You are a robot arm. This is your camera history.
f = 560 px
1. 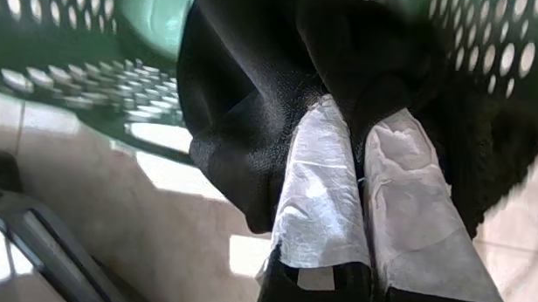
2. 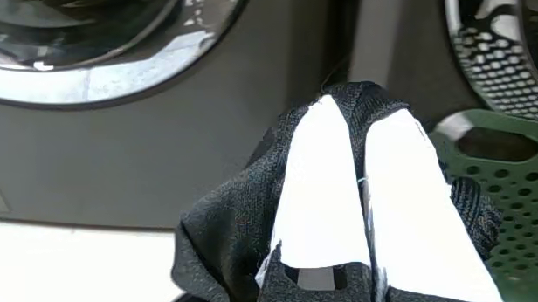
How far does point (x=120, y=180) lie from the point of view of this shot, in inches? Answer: 32.6
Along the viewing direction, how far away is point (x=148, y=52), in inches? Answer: 25.2
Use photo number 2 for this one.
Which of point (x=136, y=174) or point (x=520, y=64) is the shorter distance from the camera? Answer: point (x=520, y=64)
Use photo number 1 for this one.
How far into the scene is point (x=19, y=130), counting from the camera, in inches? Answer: 25.6
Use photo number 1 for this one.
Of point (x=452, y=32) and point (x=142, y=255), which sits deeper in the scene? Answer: point (x=142, y=255)
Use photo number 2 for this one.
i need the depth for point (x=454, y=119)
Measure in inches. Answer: 25.0
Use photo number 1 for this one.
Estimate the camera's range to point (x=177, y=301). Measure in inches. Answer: 26.4
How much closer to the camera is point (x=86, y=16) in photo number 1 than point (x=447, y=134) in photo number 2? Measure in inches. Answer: 4.8
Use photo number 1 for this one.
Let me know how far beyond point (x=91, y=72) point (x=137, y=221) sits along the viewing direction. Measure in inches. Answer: 7.0
